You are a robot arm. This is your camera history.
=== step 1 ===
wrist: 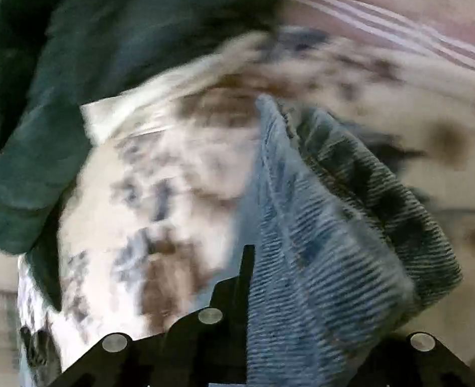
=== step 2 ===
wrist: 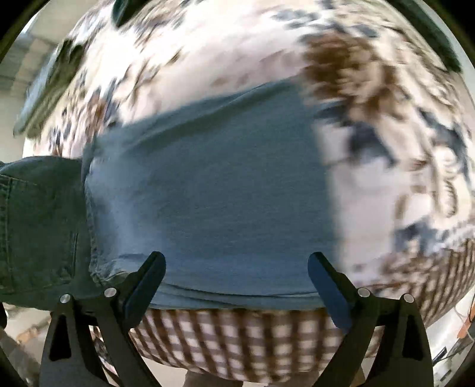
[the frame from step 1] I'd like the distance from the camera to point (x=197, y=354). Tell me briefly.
67 millimetres, roughly.

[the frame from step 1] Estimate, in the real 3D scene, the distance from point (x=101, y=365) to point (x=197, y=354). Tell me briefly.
About 24 millimetres apart.

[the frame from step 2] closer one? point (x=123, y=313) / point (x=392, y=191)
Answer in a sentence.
It looks like point (x=123, y=313) is nearer.

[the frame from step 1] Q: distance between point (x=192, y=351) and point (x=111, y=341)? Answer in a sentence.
That's roughly 23 millimetres.

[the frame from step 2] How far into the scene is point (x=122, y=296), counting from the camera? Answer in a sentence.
It's about 62 millimetres away.

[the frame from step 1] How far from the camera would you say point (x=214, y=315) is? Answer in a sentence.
The camera is 81 millimetres from point (x=214, y=315).

